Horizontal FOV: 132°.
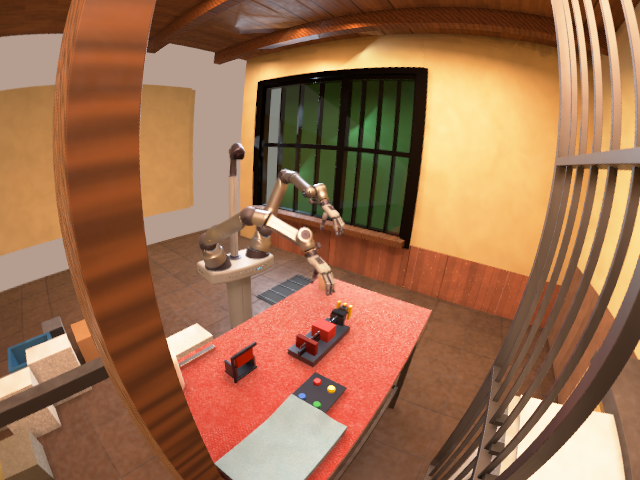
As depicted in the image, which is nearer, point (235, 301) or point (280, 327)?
point (280, 327)

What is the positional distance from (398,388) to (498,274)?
1866 mm

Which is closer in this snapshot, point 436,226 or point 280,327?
point 280,327

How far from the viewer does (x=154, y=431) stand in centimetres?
25.7

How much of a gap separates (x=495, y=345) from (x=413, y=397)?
113.1 centimetres

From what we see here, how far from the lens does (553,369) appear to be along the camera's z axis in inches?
67.31

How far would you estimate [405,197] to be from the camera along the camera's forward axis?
9.876 feet

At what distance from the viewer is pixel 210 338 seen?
1.558m

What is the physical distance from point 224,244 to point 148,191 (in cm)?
287.6

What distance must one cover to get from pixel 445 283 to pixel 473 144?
1559mm

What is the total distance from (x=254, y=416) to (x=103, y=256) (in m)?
0.734

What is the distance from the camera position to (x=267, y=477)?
49.7cm

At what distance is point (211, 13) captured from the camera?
1.794 meters

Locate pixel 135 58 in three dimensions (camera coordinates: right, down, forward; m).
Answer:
(-0.158, -0.156, 0.166)

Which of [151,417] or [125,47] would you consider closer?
[125,47]

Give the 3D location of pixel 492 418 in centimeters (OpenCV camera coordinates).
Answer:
(49.8, 51.5, 57.8)

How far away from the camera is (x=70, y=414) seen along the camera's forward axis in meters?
1.036

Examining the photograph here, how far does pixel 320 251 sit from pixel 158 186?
4350 mm

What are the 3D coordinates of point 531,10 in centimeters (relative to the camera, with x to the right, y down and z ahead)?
(171.0, -185.6, 121.8)

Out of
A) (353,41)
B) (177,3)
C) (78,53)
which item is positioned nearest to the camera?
(78,53)

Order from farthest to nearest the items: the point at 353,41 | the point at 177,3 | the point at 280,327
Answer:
1. the point at 353,41
2. the point at 177,3
3. the point at 280,327

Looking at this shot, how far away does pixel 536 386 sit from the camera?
0.415 meters

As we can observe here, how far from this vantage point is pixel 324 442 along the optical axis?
61.6 cm
